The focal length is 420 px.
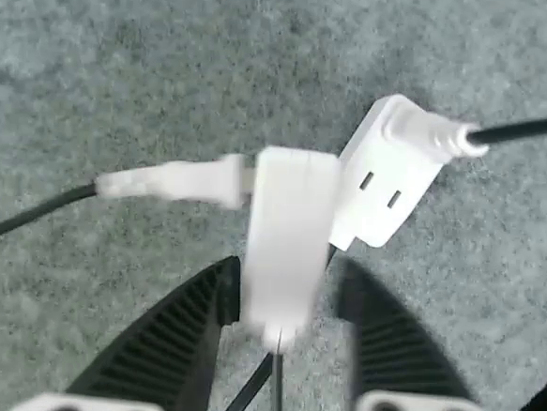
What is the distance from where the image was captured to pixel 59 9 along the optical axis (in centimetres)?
15.1

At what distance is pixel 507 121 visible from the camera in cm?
16.8

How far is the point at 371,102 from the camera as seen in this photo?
16.4 centimetres

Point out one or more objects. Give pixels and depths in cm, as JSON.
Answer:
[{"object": "white socket block", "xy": [285, 205], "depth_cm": 13.0}, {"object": "two-slot socket", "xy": [385, 181], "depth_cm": 14.6}, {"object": "plug", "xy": [174, 181], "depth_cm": 14.6}]

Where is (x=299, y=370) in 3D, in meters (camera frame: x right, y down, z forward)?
(0.011, 0.068, 0.174)

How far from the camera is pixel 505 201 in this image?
0.171 meters

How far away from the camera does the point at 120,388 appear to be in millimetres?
81

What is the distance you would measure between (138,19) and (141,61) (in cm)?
1.5

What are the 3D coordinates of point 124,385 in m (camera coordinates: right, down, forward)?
(-0.028, 0.034, 0.081)

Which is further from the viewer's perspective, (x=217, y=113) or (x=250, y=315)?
(x=217, y=113)

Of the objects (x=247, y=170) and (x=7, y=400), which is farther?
(x=7, y=400)

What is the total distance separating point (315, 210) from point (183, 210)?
5.8cm

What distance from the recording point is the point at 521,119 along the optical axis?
168mm

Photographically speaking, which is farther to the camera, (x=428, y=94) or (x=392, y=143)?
(x=428, y=94)

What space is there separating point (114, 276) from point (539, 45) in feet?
0.621

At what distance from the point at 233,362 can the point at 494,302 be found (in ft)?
0.368

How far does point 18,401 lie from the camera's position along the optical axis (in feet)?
0.552

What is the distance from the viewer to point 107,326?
0.548 ft
